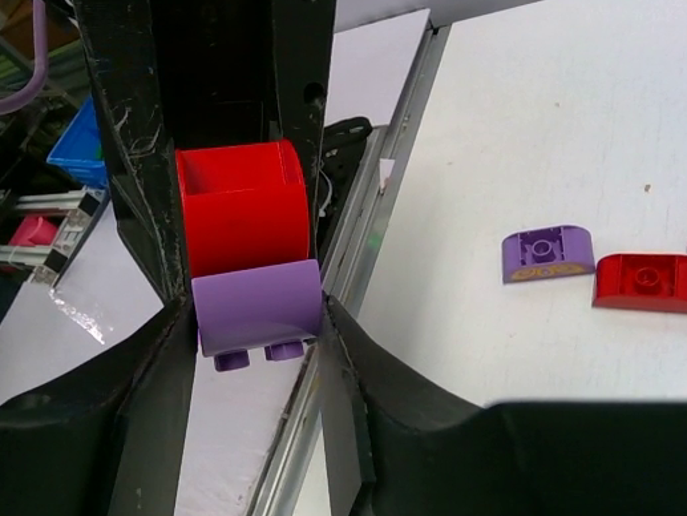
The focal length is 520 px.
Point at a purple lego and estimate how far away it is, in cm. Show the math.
Pixel: (554, 252)
Endpoints: (543, 229), (549, 276)
Apparent span = √((549 - 543)² + (276 - 229)²) = 47 px
Physical span ≈ 3.6 cm
Depth = focal length · physical span / apparent span = 520 · 3.6 / 47 = 39.8 cm
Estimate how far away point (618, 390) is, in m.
0.327
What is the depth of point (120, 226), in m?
0.211
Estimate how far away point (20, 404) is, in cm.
6.8
